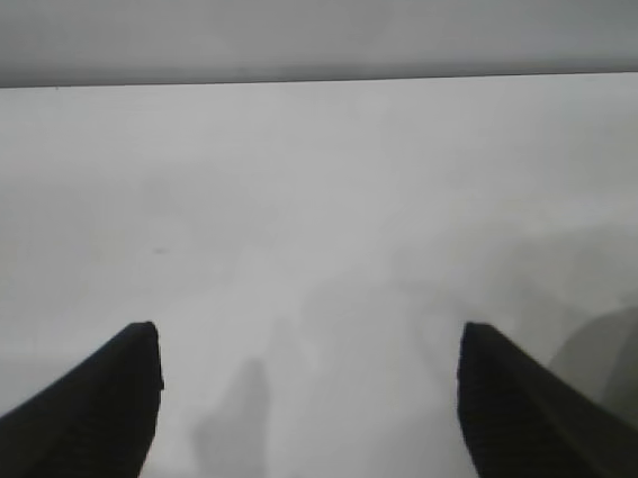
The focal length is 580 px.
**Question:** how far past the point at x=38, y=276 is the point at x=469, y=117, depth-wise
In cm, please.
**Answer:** by 12.9 centimeters

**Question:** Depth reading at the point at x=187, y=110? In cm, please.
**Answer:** Roughly 30.9 centimeters.

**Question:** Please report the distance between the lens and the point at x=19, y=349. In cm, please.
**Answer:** About 23.9 centimeters from the camera.

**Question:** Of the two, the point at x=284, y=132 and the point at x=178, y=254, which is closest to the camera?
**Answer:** The nearer one is the point at x=178, y=254.

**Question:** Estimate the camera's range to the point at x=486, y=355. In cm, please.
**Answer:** I'd say 10.8 centimeters.

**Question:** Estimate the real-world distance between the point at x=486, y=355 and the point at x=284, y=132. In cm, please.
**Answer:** roughly 23.7 centimeters

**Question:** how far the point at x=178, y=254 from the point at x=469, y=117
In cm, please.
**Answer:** It comes to 21.4 centimeters.

